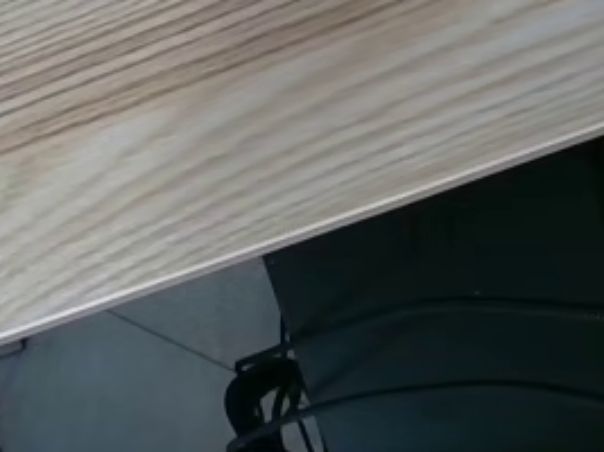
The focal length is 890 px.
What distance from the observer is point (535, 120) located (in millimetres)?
175

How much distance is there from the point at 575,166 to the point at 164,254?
0.256 metres

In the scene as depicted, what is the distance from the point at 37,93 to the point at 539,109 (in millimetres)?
103

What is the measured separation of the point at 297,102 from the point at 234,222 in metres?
0.027

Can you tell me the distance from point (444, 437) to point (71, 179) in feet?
0.841

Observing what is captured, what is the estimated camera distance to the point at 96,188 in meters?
0.183

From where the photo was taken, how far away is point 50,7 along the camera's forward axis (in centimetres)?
18.6

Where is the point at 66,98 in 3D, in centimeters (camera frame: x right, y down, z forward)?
(-5.0, -2.7, 18.5)

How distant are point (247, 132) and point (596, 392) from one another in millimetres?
265

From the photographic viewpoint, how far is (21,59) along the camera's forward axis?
0.186 meters

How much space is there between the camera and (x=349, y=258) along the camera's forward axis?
397 mm

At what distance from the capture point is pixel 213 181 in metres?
0.180

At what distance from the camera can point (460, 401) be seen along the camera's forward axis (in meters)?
0.392

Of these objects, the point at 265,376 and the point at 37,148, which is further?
the point at 265,376

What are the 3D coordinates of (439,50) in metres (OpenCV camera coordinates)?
(0.027, -0.035, 0.177)

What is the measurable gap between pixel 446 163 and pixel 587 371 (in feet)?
0.802

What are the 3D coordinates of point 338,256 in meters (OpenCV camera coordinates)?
(0.016, 0.013, 0.397)

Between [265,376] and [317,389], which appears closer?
[317,389]

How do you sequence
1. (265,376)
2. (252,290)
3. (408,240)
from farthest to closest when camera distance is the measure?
(252,290), (265,376), (408,240)

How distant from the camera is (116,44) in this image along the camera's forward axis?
18.4cm

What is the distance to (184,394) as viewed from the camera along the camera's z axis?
2.922 feet

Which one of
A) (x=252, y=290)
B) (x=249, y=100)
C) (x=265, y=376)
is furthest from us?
(x=252, y=290)

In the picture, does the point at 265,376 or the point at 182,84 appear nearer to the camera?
the point at 182,84
